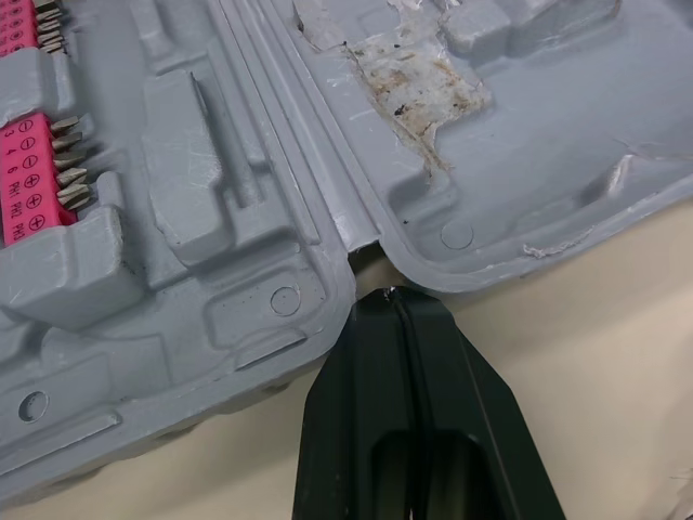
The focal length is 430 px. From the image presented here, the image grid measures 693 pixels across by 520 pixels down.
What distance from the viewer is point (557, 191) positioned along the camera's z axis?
106mm

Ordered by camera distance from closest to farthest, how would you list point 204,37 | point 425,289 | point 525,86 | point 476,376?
point 476,376 < point 425,289 < point 525,86 < point 204,37

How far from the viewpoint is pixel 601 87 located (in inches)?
4.61

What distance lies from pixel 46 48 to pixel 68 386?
0.405ft

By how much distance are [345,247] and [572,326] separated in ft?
0.18

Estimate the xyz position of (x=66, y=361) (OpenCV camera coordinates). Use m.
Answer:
(-0.071, 0.025, 0.108)

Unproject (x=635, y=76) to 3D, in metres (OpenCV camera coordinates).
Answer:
(0.081, -0.052, 0.117)

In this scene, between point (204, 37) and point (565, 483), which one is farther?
point (204, 37)

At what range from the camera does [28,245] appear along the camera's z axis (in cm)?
10.9

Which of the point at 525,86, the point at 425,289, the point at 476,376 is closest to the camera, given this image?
the point at 476,376

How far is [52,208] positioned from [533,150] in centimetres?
13.2

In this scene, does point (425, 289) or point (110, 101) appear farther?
point (110, 101)

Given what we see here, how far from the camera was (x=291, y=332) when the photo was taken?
94mm

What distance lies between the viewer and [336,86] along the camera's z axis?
0.12m

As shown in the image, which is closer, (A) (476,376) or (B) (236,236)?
(A) (476,376)

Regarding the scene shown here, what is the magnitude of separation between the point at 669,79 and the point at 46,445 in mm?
178

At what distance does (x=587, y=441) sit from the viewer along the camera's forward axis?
8.8 cm

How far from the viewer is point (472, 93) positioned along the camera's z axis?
0.400 feet

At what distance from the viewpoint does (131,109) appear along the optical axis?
138 millimetres

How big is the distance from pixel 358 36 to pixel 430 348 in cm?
11.5

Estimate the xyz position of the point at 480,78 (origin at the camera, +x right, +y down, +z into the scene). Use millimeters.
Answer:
(40, -54, 125)

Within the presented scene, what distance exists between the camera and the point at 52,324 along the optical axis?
108 mm

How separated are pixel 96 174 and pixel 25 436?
7.4 cm
